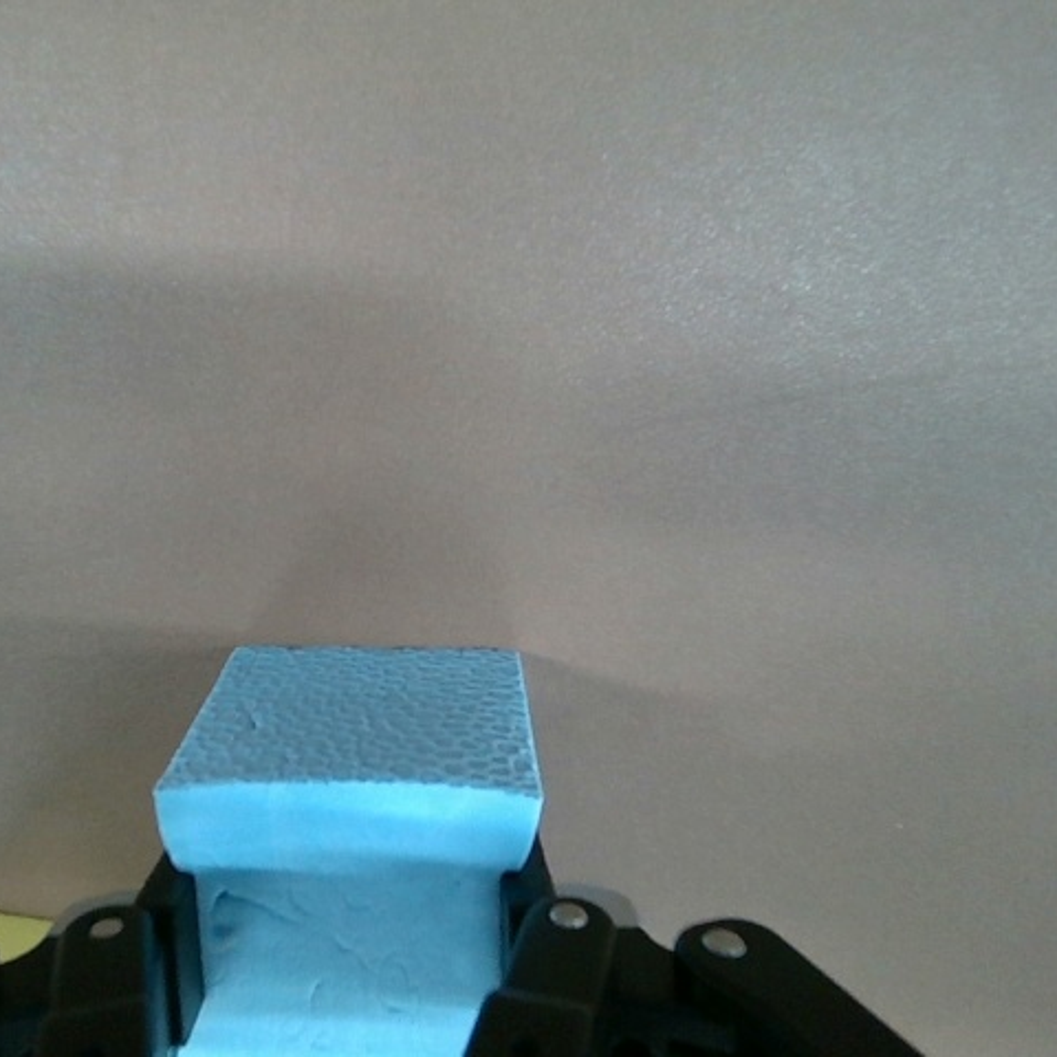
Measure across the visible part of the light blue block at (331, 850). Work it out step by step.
Real size ~ 5.3 cm
Opposite edges: (171, 852), (530, 849)
Apparent size = sqrt((530 - 171)**2 + (852 - 849)**2) = 359 px
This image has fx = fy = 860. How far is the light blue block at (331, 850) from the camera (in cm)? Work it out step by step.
Distance from the camera = focal length * real size / apparent size = 860 * 5.3 / 359 = 12.7 cm
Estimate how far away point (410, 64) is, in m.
0.152
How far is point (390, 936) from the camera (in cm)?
13.0
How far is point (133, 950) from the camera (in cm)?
10.9
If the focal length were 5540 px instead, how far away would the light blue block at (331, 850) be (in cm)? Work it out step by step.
Distance from the camera = focal length * real size / apparent size = 5540 * 5.3 / 359 = 81.8 cm
